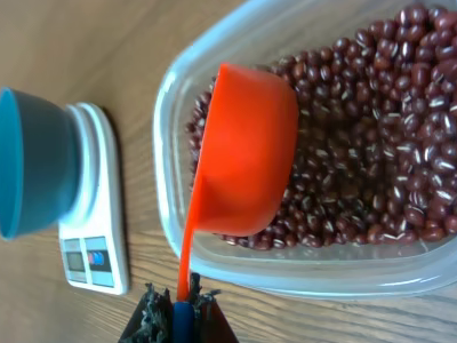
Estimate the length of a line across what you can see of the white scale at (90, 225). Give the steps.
Actual span ≈ 21.3 cm
Opposite edges: (81, 103), (96, 291)
Span in the image = √((96 - 81)² + (291 - 103)²) = 189 px
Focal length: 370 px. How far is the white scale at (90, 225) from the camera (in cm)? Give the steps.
Depth = focal length × actual span / span in the image = 370 × 21.3 / 189 = 41.7 cm
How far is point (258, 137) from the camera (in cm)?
12.0
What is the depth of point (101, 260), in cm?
40.1
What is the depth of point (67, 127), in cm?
38.5
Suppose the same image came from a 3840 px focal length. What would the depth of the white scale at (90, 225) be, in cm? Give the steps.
Depth = focal length × actual span / span in the image = 3840 × 21.3 / 189 = 432.8 cm
